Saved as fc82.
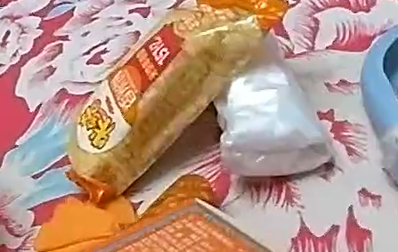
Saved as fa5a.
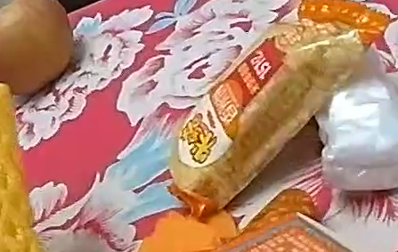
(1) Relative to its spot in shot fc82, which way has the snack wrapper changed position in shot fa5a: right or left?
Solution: right
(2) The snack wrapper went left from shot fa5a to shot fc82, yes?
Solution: yes
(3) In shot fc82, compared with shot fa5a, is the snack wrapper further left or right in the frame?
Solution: left
